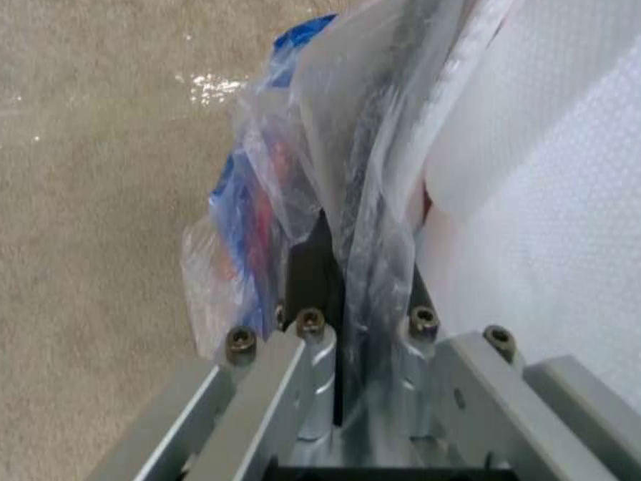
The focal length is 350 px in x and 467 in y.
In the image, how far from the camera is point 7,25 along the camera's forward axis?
34.9cm

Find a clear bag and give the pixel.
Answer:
[370, 161]

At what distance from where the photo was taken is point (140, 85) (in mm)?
398

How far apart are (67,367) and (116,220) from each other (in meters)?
0.13

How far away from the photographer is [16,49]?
35.1 cm

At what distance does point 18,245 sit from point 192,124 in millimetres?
201

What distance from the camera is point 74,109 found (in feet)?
1.22

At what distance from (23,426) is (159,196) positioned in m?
0.22

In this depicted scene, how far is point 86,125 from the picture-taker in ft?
1.23

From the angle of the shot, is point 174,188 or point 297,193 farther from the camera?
point 174,188

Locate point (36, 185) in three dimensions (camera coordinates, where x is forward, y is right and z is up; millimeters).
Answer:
(354, -297, 43)

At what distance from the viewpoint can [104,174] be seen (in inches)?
14.98

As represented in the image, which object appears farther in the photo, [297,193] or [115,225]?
[115,225]

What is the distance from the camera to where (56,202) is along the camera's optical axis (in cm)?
36.1

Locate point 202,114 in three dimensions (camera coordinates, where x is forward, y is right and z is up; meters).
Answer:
(0.425, -0.145, 0.116)

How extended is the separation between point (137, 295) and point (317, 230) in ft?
1.11

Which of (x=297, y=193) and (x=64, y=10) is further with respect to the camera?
(x=64, y=10)

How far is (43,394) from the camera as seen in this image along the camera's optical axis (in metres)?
0.35
